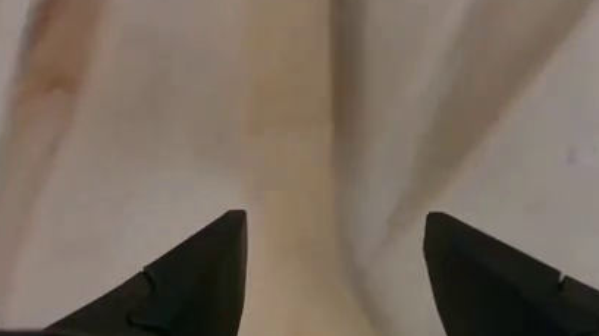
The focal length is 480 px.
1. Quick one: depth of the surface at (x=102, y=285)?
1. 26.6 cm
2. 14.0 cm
2
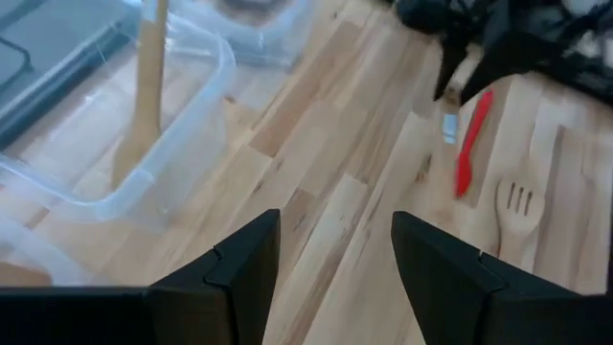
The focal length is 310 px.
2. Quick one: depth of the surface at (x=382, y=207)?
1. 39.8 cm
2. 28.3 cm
1
